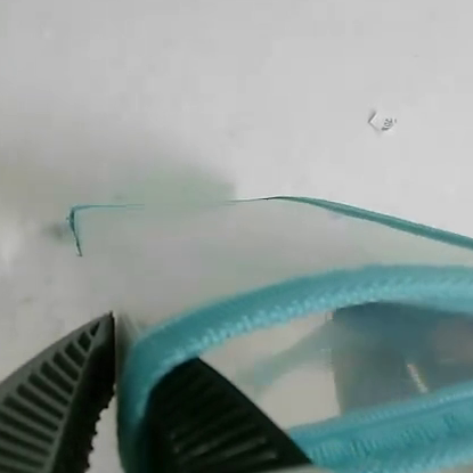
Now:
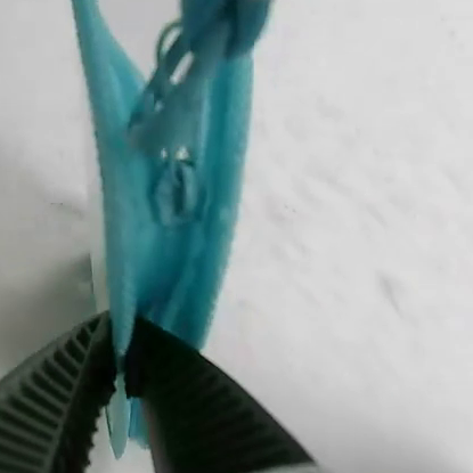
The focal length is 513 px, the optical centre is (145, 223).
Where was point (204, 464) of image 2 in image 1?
on the gripper
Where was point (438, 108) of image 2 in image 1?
out of view
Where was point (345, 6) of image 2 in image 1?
out of view
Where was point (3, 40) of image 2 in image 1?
[146, 82]
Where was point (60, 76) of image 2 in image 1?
[184, 142]
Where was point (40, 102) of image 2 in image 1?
[155, 158]
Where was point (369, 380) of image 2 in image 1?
out of view
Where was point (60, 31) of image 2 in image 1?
[202, 97]
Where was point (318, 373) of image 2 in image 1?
out of view
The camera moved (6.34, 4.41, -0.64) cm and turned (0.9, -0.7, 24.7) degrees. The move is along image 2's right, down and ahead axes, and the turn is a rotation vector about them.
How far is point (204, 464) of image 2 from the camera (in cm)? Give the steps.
Same point in image 1: it moves with the camera, so can't triangulate
Estimated depth: about 8.6 cm
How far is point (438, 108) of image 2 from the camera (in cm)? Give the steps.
Same point in image 1: out of view, so can't triangulate
Estimated depth: about 34.8 cm
